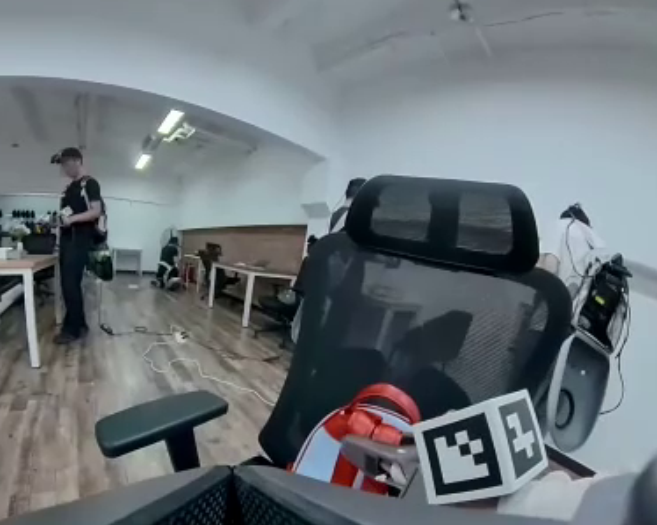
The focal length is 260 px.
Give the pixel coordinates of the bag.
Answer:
[357,424]

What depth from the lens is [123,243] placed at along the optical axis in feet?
15.172

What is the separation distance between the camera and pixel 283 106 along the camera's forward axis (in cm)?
266.2

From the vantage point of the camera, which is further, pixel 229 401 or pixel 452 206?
pixel 229 401

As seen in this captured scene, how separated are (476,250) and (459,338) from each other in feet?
0.525

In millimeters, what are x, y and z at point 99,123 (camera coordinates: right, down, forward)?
(-4126, -3127, 3944)

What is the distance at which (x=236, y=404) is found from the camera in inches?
55.08

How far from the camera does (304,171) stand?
3.812m

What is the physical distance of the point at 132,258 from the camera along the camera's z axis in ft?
15.432

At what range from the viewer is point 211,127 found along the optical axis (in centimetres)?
384.9

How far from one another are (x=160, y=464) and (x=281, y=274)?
2.788m

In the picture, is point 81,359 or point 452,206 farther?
point 81,359

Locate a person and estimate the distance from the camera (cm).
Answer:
(78, 236), 163.7 cm

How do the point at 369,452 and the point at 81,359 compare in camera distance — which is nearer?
the point at 369,452

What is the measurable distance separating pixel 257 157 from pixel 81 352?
4060 millimetres

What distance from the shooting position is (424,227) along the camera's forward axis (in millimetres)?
552

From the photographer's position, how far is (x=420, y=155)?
8.634ft

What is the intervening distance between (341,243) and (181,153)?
20.646 feet

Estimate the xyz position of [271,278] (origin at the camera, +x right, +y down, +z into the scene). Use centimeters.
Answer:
(-84.4, 22.2, 399.7)
